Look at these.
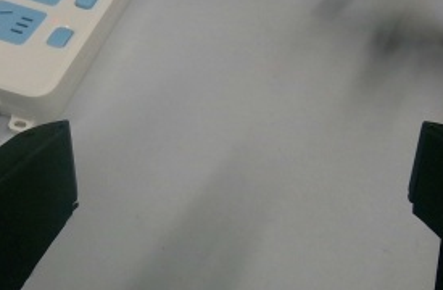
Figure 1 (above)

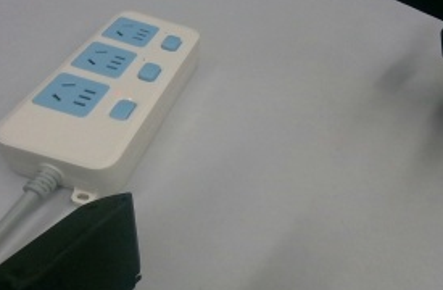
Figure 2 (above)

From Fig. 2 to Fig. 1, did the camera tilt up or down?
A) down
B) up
A
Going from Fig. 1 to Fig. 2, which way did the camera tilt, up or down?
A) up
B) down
A
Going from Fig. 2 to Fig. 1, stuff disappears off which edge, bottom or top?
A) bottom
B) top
B
